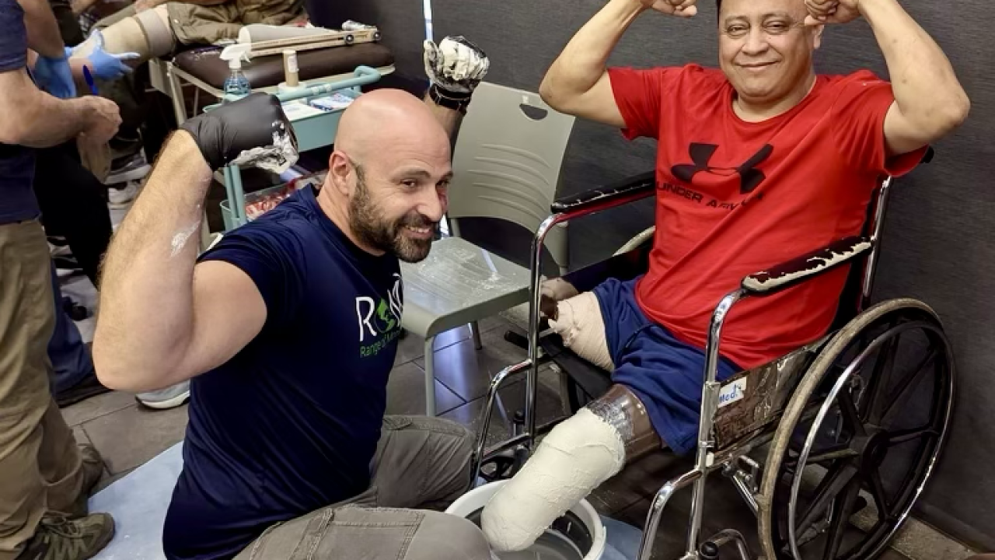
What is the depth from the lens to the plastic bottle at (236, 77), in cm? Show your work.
Edge pixels: (233, 44), (237, 100)
Real span parallel to the image plane ≈ 16.9 cm
Apparent span = sqrt((237 - 233)^2 + (100 - 44)^2) = 56 px
Focal length ≈ 830 px
Depth = focal length * real span / apparent span = 830 * 16.9 / 56 = 250.5 cm
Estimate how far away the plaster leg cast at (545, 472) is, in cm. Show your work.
Edge pixels: (485, 536), (616, 427)
Real span parallel to the image plane ≈ 30.6 cm
Apparent span = sqrt((616 - 485)^2 + (536 - 427)^2) = 170 px
Depth = focal length * real span / apparent span = 830 * 30.6 / 170 = 149.4 cm
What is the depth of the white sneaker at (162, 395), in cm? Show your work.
Edge pixels: (136, 401), (190, 387)
Real span parallel to the image plane ≈ 16.7 cm
Apparent span = sqrt((190 - 136)^2 + (401 - 387)^2) = 56 px
Depth = focal length * real span / apparent span = 830 * 16.7 / 56 = 247.5 cm
